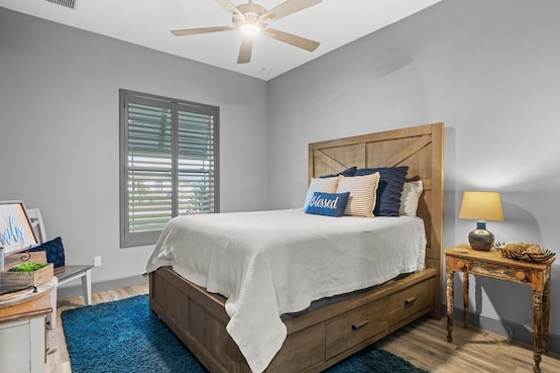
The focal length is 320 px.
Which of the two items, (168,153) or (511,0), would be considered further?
(168,153)

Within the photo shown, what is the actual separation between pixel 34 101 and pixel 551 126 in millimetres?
4662

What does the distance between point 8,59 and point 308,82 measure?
344 cm

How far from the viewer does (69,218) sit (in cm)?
340

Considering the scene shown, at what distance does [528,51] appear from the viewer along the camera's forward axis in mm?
2518

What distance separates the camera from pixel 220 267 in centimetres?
190

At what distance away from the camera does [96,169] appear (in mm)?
3588

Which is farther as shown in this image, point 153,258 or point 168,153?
point 168,153

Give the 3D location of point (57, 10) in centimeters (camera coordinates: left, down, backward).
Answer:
(225, -177, -308)

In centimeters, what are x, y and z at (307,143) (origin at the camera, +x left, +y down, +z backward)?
(-39, -62, -452)

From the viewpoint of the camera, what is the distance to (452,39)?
9.72 ft

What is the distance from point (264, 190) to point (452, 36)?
324 cm

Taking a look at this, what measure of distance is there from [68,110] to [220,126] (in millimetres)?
1932

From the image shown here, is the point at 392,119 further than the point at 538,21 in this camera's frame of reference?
Yes

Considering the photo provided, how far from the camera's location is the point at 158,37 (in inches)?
145

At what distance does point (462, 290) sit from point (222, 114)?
3.67 m

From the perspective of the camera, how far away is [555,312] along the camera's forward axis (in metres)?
2.38

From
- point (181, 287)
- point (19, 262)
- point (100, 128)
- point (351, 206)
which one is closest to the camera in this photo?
point (19, 262)

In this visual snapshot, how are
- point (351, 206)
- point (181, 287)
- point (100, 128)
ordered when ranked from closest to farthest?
point (181, 287) < point (351, 206) < point (100, 128)

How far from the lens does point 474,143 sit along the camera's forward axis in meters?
2.82

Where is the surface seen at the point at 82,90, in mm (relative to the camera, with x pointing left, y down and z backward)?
(2244, -1088, -3489)

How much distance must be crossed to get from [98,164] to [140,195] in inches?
23.9

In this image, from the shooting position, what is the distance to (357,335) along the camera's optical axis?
217 centimetres
